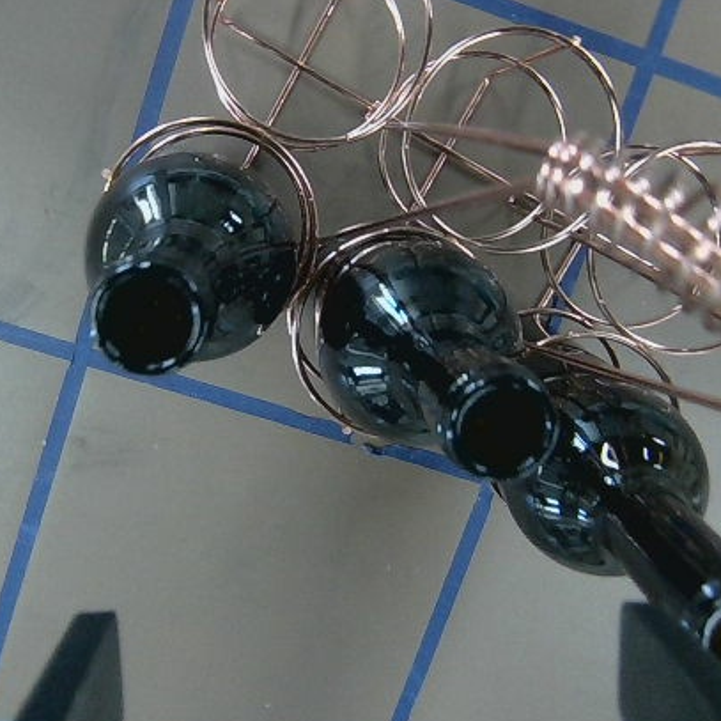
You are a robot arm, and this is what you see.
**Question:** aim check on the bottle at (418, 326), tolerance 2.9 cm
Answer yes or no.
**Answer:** No

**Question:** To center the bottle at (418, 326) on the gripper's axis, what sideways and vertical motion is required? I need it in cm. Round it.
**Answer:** Move the gripper 2 cm to the right and 5 cm up.

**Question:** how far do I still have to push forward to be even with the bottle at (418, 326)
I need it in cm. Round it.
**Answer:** That'd be 10 cm.

